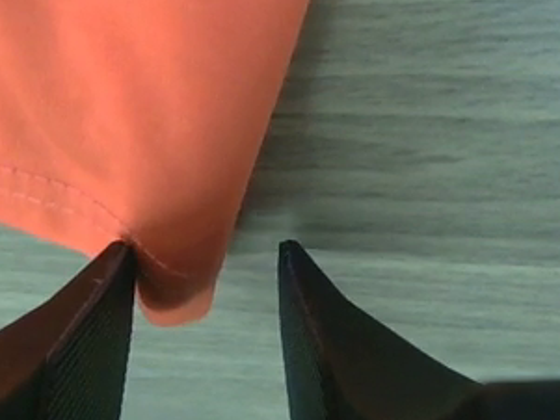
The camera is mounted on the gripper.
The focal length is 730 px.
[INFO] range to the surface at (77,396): 97 mm
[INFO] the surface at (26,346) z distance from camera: 92 mm
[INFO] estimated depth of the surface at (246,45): 118 mm
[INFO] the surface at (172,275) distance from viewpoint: 152 mm
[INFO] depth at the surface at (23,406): 74 mm
